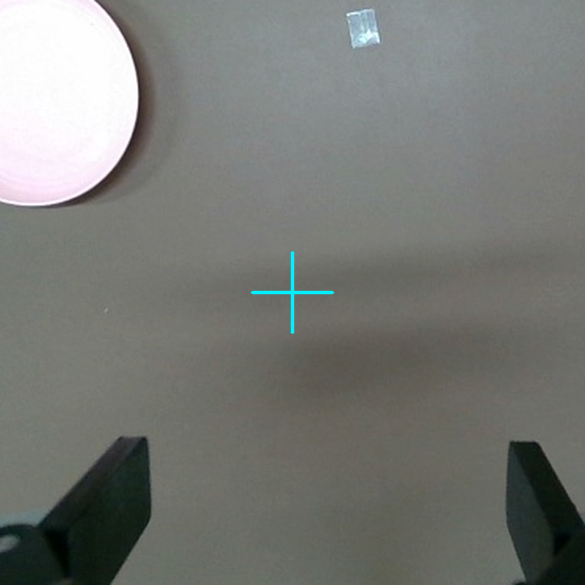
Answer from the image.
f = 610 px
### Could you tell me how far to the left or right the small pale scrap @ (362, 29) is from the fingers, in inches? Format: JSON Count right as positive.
{"right_in": 0.2}

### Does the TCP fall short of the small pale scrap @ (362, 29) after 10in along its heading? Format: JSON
{"value": true}

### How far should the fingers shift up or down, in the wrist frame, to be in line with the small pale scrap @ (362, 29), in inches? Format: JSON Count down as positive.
{"down_in": -7.8}

